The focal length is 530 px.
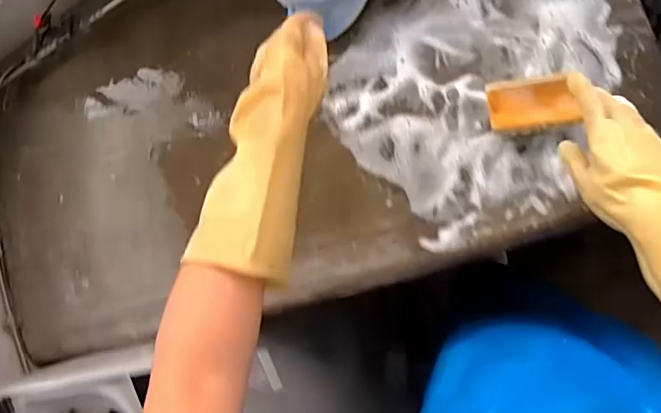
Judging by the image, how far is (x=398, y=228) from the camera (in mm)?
645

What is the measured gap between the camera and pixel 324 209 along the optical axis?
69.1cm

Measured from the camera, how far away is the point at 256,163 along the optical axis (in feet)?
1.347

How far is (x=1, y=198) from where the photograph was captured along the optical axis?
3.059ft

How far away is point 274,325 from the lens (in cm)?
84.4

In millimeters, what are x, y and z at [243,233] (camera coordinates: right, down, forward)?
(-64, 20, 386)

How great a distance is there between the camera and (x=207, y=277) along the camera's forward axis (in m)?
0.375

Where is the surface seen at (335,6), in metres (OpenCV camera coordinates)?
(0.000, -0.246, 0.626)

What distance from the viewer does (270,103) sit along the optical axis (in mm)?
427

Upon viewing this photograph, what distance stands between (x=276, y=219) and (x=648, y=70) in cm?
47.8

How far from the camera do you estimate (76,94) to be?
2.803ft

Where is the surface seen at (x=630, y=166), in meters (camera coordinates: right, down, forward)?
(0.253, -0.035, 0.399)

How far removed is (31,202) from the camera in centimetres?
91.6
